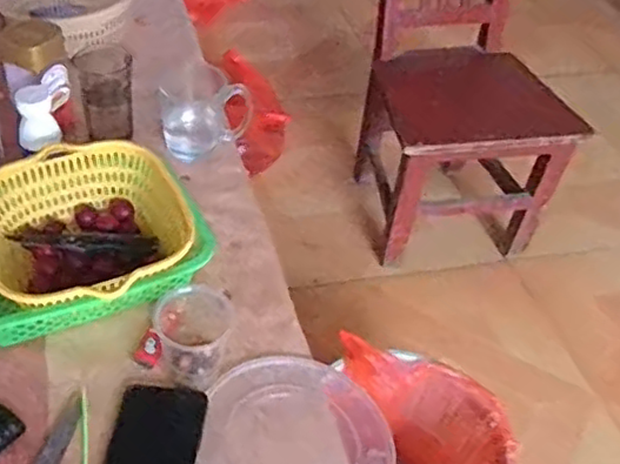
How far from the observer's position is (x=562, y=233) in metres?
1.415

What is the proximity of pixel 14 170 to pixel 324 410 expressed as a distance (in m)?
0.387

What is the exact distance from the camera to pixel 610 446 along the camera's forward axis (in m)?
1.194

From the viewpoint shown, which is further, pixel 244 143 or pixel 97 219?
pixel 244 143

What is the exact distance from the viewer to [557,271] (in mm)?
1385

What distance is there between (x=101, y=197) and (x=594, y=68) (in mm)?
1779

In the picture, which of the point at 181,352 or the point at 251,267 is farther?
the point at 251,267

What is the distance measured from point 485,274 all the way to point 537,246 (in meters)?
0.111

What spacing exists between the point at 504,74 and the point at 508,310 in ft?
1.432

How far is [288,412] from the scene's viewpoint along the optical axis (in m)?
0.618

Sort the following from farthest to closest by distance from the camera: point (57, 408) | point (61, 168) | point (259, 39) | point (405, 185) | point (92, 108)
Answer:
point (259, 39) > point (405, 185) > point (92, 108) > point (61, 168) > point (57, 408)

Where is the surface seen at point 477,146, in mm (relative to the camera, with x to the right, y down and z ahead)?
(253, -135, 1139)

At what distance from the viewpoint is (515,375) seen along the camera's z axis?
126.5 cm

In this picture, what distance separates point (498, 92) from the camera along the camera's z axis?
1342 millimetres

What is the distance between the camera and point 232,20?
1879mm

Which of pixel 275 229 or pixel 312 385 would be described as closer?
pixel 312 385

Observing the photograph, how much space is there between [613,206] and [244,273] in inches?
39.63

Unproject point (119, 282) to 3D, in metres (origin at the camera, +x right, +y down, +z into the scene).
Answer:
(-0.171, 0.045, 0.597)

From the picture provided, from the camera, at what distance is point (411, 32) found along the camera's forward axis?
4.274 ft

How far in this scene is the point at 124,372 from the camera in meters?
0.616

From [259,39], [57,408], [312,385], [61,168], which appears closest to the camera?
[57,408]

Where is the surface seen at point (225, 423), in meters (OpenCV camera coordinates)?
(-0.075, 0.166, 0.598)

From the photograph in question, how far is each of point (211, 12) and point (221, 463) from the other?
60.58 inches
